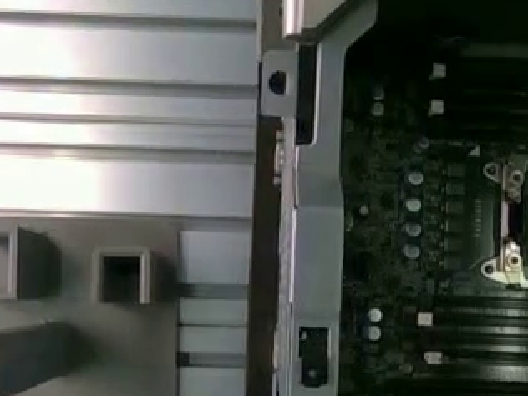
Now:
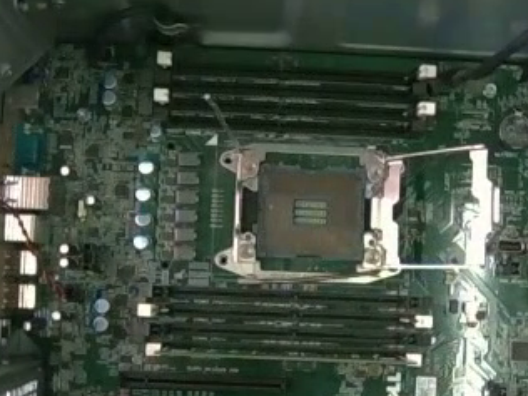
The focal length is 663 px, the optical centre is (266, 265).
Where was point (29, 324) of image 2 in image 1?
hidden
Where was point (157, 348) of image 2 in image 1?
[439, 356]
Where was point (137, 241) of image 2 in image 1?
[407, 251]
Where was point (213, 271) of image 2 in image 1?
[478, 280]
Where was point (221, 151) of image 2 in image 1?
[484, 162]
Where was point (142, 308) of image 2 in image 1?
[422, 317]
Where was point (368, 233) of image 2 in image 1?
out of view
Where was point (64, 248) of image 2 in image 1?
hidden
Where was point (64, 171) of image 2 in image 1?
hidden
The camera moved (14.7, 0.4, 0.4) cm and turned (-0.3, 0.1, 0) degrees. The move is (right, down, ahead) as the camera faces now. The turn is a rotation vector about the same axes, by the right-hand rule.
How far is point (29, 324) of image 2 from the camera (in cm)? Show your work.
Same point in image 1: hidden, so can't triangulate
Depth ≈ 35.3 cm
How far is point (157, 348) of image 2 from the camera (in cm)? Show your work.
Same point in image 1: (439, 356)
Lens distortion: small
With the camera's turn undone = (439, 356) rotated by (0.3, -0.1, 0) degrees = (438, 352)
Disparity in x = 438 − 157 = 281 px
Pixels from centre = 438 − 266 = 172 px
Depth = (focal length × move right − pixels from centre × move ahead) ÷ disparity = (663 × 14.7 − 172 × 0.4) ÷ 281 = (9746.1 − 68.8) ÷ 281 = 9677.3 ÷ 281 = 34.4 cm
